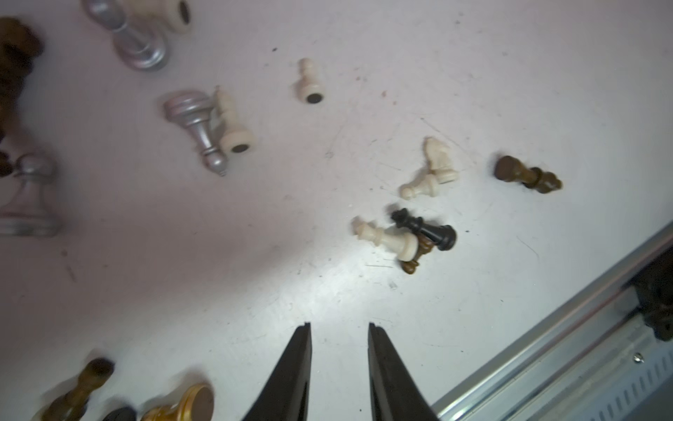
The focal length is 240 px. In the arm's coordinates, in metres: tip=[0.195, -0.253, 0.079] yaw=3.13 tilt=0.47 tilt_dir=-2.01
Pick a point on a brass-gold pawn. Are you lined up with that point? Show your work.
Brass-gold pawn: pixel (195, 407)
Spot straight below the gripper: (317, 281)
Gap right in the image ≈ -0.074 m
Gap up in the image ≈ -0.061 m
Image right, in the arm's axes = (cos(yaw), sin(yaw)) = (cos(3.13), sin(3.13)) = (-1.000, 0.012)
Image up, in the arm's axes = (-sin(yaw), cos(yaw)) = (-0.012, -1.000)
Move = gap right × image right + gap up × image up = -0.074 × (-1.000, 0.012) + (-0.061) × (-0.012, -1.000) = (0.075, 0.060) m
Goal = tip + move = (0.195, -0.253) + (0.075, 0.060) = (0.270, -0.193) m
Length of the move = √(0.075² + 0.060²) = 0.096 m
Lined up (within 0.02 m)? 0.096 ≥ 0.02, so no
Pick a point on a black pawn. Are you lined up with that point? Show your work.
Black pawn: pixel (440, 234)
Spot straight below the gripper: (317, 281)
Gap right in the image ≈ 0.085 m
Gap up in the image ≈ 0.029 m
Image right, in the arm's axes = (cos(yaw), sin(yaw)) = (cos(3.13), sin(3.13)) = (-1.000, 0.012)
Image up, in the arm's axes = (-sin(yaw), cos(yaw)) = (-0.012, -1.000)
Move = gap right × image right + gap up × image up = 0.085 × (-1.000, 0.012) + 0.029 × (-0.012, -1.000) = (-0.085, -0.028) m
Goal = tip + move = (0.195, -0.253) + (-0.085, -0.028) = (0.110, -0.281) m
Length of the move = √((-0.085)² + (-0.028)²) = 0.089 m
Lined up (within 0.02 m)? 0.089 ≥ 0.02, so no
